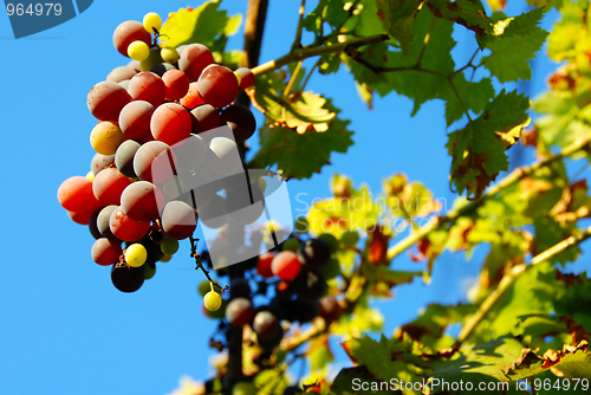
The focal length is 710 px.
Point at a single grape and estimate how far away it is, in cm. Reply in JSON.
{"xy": [106, 101], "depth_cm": 29.8}
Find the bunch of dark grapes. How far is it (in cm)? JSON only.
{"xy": [145, 138], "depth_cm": 29.7}
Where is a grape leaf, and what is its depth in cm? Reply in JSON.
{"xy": [485, 143], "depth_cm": 36.6}
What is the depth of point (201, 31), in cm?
38.3
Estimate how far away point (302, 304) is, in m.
0.42
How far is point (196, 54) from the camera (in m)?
0.33
